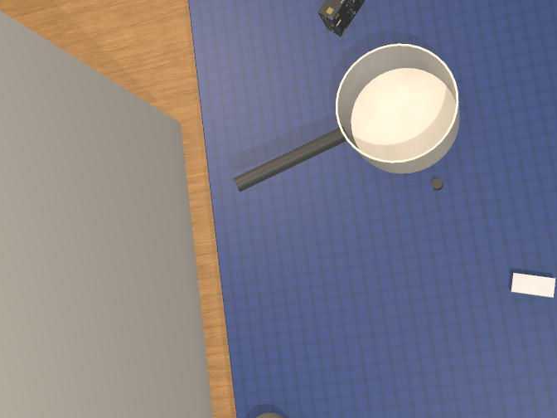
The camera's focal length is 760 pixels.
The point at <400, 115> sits 1146 millimeters from the camera.
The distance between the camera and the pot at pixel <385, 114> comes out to 1152 millimeters.
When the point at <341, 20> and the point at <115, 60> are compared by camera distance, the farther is the point at <115, 60>.
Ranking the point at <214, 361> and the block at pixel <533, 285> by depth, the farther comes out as the point at <214, 361>.
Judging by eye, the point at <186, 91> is 2056 millimeters from the camera.
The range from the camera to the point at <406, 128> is 1140 millimeters.
